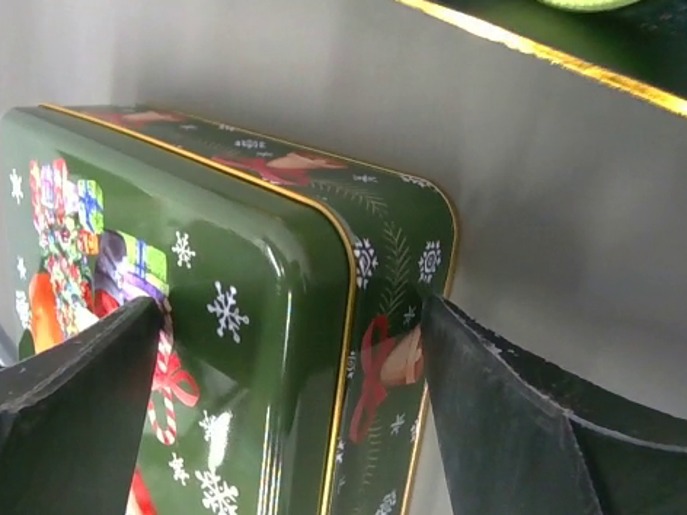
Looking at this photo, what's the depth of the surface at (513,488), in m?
0.093 meters
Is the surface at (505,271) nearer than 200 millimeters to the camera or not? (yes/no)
yes
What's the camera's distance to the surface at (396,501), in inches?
6.7 inches
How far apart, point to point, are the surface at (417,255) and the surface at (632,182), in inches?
1.9 inches
